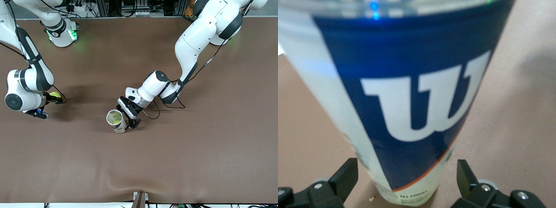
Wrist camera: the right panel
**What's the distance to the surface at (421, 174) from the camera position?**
Maybe 0.104 m.

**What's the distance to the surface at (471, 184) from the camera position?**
Maybe 0.115 m.

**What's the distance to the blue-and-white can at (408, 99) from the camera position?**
Maybe 0.061 m.

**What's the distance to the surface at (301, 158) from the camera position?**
Maybe 0.217 m.

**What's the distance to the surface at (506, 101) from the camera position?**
Maybe 0.285 m.

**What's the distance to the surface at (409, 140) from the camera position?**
Maybe 0.075 m.

